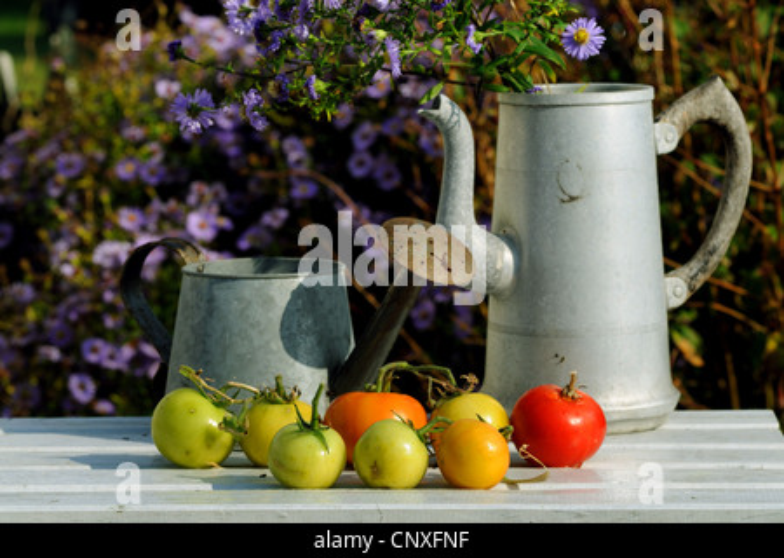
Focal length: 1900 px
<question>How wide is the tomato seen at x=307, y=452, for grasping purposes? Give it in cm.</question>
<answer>5.4</answer>
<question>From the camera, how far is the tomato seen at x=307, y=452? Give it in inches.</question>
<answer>52.4</answer>
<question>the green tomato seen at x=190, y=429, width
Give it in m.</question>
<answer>0.064</answer>
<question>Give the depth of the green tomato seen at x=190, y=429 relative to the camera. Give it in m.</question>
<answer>1.395</answer>
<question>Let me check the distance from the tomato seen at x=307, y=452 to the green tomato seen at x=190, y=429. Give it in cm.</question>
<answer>10.9</answer>
